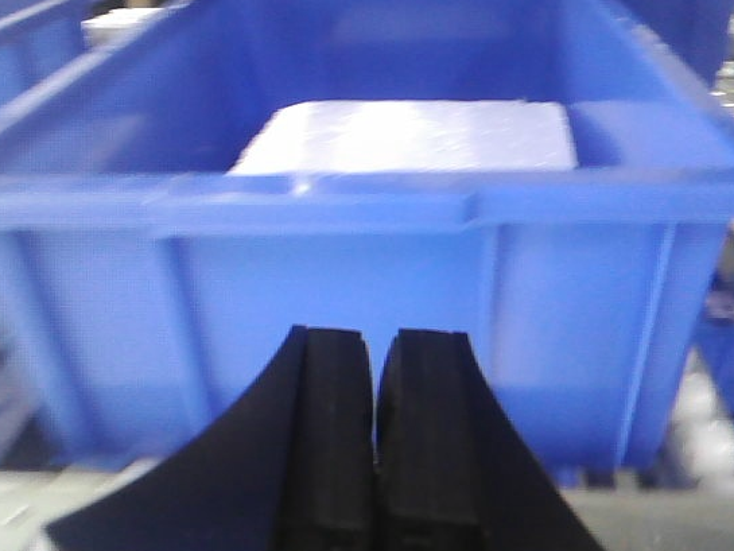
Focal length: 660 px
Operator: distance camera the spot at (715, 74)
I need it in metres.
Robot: 0.685 meters
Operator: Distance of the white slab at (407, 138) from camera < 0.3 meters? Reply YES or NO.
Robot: NO
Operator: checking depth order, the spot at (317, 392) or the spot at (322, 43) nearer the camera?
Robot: the spot at (317, 392)
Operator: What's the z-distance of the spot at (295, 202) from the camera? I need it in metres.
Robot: 0.242 meters
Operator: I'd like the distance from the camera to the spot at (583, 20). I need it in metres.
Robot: 0.503 meters
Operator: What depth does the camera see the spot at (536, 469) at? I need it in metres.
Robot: 0.085 meters
